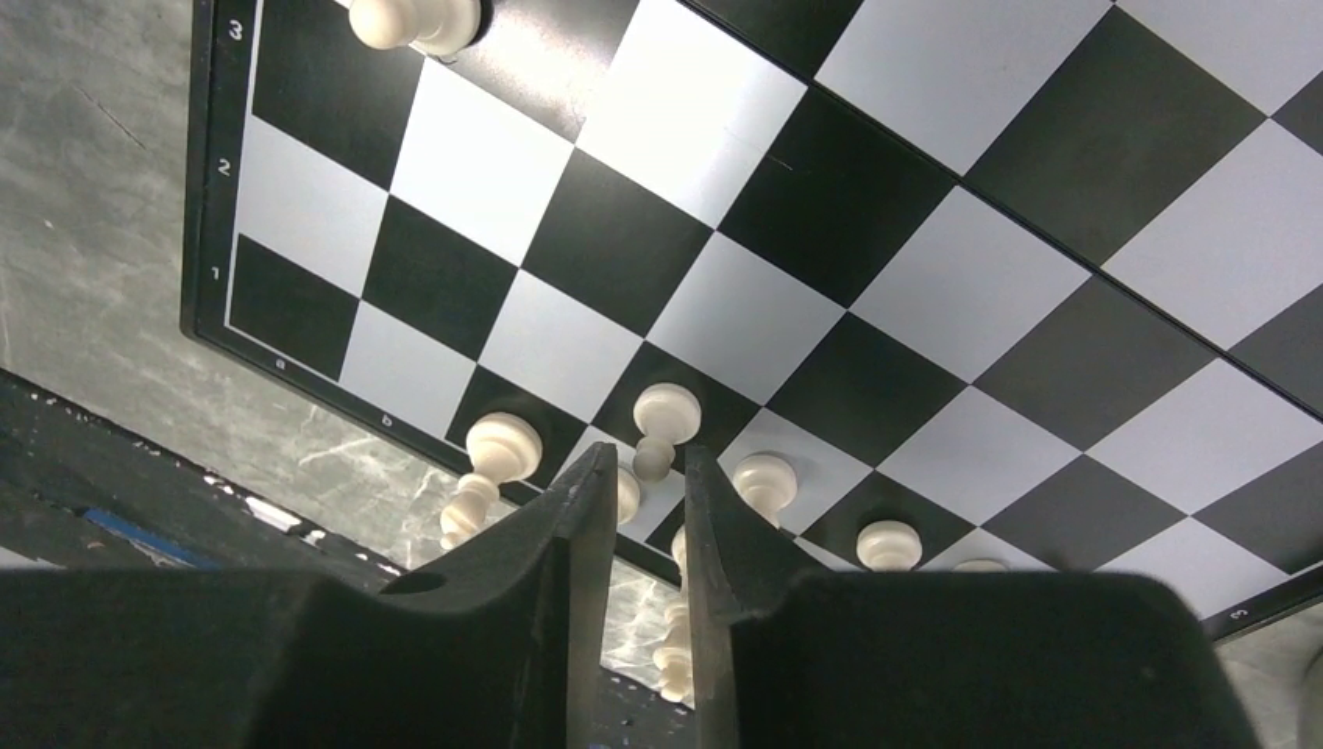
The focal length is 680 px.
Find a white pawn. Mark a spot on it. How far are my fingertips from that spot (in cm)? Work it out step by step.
Where the fingertips would meet: pixel (647, 456), depth ~ 14.9 cm
White pawn: pixel (503, 443), depth ~ 17.1 cm
Forward = object depth - fingertip depth = 17.1 - 14.9 = 2.2 cm
Right of the fingertips ~ -3.7 cm
Down from the fingertips ~ 0.0 cm
Straight-line distance = sqrt(forward**2 + right**2 + down**2) = sqrt(2.2**2 + (-3.7)**2 + 0.0**2) = 4.3 cm
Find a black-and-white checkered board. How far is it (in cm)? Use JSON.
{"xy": [985, 308], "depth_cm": 13.2}
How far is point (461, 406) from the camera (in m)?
0.177
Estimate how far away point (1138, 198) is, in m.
0.115
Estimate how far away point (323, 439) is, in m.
0.225
